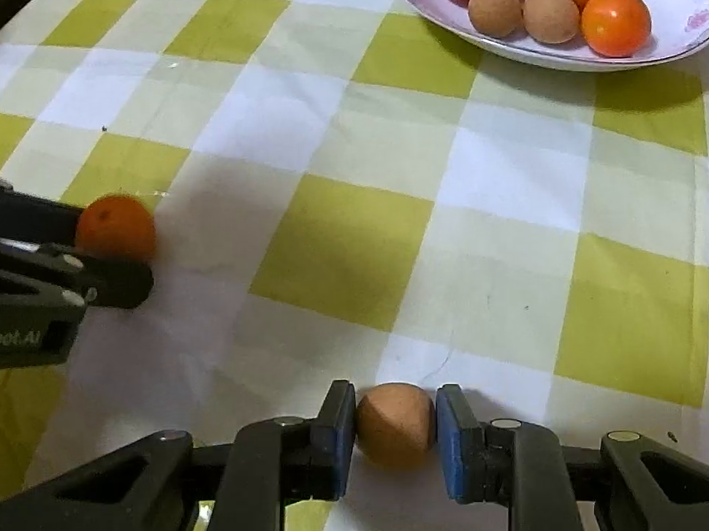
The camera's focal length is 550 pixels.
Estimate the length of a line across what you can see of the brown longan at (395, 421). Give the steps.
Physical size ≈ 2.4 cm
Edge pixels: (395, 383), (395, 470)
Apparent size = 470 − 383 = 87 px
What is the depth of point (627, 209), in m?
0.204
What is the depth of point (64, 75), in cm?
26.8
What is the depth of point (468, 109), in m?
0.234
